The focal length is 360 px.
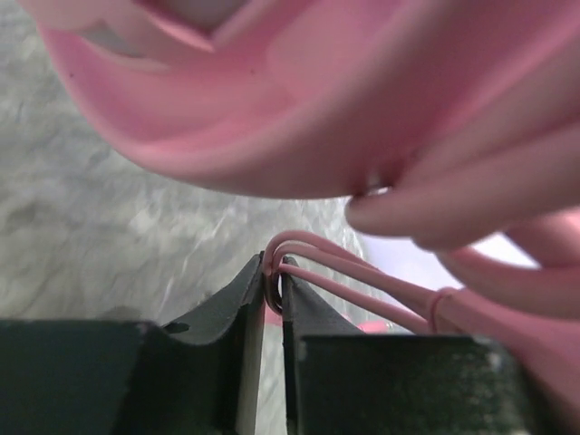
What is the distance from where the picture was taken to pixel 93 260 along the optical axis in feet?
0.429

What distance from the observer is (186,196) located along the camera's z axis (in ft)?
0.621

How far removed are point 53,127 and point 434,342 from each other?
15.4 cm

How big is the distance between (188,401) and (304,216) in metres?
0.283

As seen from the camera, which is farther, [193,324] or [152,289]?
[152,289]

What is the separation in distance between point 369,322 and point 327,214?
11.9cm

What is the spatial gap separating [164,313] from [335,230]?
0.256 metres

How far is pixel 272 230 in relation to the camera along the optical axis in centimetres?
25.9

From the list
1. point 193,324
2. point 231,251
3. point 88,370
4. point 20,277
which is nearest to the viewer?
point 88,370

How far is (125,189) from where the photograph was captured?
6.12 inches

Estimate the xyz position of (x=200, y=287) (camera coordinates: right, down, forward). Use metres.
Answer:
(-0.043, 0.033, 0.175)

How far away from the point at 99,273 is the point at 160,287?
29 mm

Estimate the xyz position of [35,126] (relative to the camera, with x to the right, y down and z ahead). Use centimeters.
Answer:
(-9.3, -3.4, 12.9)

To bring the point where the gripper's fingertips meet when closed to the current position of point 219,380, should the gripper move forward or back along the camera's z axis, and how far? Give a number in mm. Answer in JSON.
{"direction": "back", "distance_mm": 97}

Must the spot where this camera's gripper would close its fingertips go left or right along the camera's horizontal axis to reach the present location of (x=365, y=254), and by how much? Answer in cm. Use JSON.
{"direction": "right", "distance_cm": 10.6}

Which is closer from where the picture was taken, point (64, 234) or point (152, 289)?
point (64, 234)

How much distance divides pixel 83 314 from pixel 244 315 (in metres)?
0.071

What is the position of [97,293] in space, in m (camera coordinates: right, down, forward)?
(-0.069, 0.027, 0.127)

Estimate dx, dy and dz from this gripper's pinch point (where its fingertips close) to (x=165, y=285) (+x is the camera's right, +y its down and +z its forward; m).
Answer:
(-0.048, 0.011, 0.006)

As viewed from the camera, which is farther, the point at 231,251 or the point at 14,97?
the point at 231,251

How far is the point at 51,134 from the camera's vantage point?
133mm

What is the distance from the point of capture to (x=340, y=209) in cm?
42.3

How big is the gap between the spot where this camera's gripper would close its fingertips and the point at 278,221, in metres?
0.125

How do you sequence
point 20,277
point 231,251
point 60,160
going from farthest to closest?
point 231,251
point 60,160
point 20,277

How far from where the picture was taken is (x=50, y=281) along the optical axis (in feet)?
0.377

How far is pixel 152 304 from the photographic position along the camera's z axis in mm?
147

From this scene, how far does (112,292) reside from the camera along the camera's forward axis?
13.3cm
